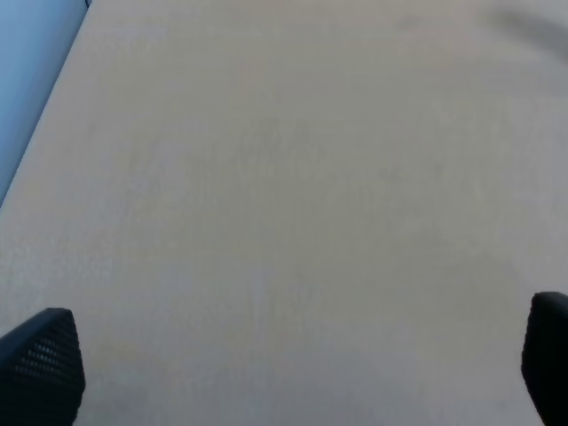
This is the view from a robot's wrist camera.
[request] how much behind point column 297, row 376 is point column 276, row 207
[reply] 0.074 metres
[request] Please compute the straight-line distance between point column 297, row 376 and point column 242, row 288.
[reply] 0.073 metres
[request] Looking at this photo, what's the depth of point column 394, row 257?
[reply] 0.397 metres
[request] For this image, is point column 487, row 251 less than 0.5 metres away from the camera?
[reply] yes
[request] Tell me the distance from the camera to point column 315, row 288.
[reply] 0.385 metres
